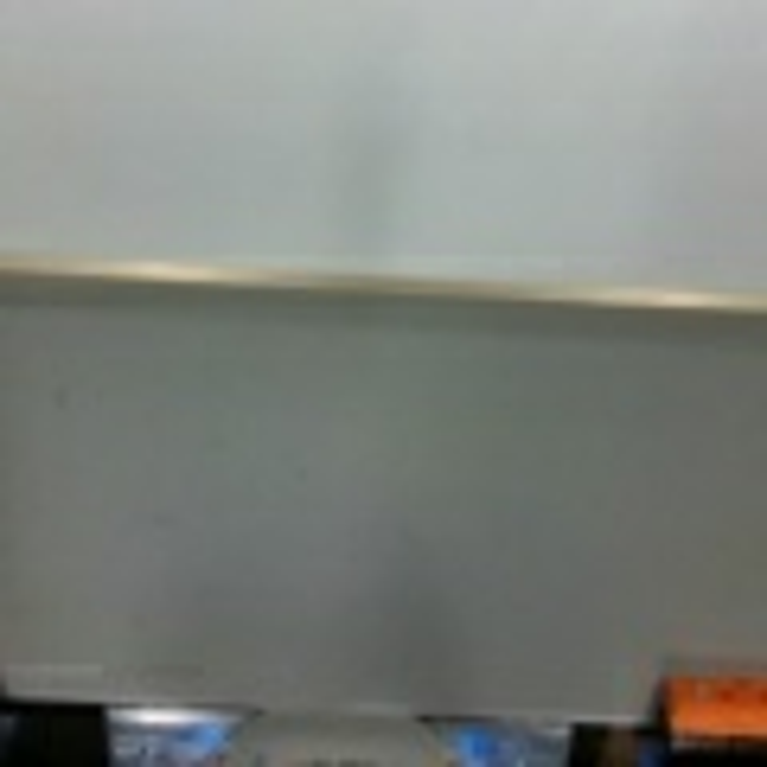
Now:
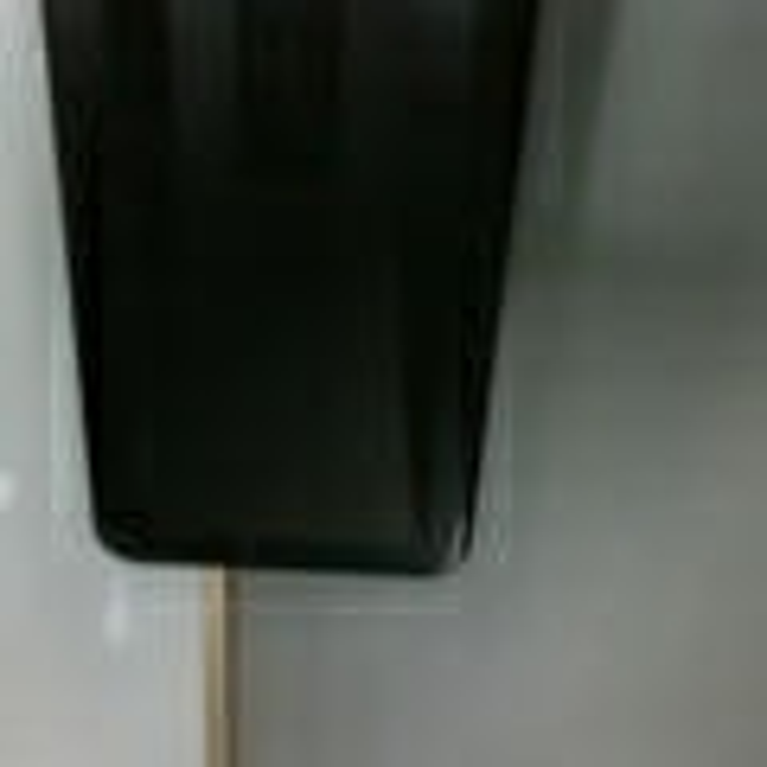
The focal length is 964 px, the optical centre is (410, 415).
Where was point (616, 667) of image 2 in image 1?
out of view
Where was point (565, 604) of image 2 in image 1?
out of view
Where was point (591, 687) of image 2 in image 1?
out of view
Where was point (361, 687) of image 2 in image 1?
out of view
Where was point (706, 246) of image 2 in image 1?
out of view
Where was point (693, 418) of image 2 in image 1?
out of view
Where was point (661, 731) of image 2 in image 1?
out of view
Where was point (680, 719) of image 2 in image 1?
out of view
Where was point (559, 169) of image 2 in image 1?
out of view
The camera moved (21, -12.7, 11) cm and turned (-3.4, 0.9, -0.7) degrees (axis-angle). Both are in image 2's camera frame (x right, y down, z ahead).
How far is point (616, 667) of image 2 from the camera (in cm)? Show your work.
Same point in image 1: out of view, so can't triangulate
Depth ≈ 19.3 cm
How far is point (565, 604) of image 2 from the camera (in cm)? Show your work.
Same point in image 1: out of view, so can't triangulate
Depth ≈ 18.6 cm
